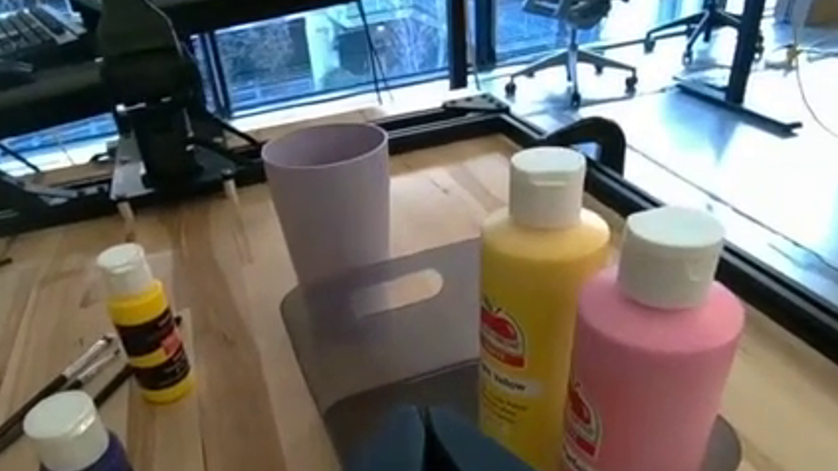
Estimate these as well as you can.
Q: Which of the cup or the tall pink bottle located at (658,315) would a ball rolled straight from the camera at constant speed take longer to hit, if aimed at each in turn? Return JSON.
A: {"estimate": "the cup"}
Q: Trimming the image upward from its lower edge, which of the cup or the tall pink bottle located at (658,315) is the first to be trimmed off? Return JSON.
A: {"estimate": "the tall pink bottle"}
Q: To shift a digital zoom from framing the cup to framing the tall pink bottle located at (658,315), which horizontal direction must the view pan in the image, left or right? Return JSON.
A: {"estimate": "right"}
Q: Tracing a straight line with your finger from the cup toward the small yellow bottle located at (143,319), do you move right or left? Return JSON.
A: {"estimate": "left"}
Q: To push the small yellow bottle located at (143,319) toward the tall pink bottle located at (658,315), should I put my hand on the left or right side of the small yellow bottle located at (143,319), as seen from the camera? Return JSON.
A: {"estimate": "left"}
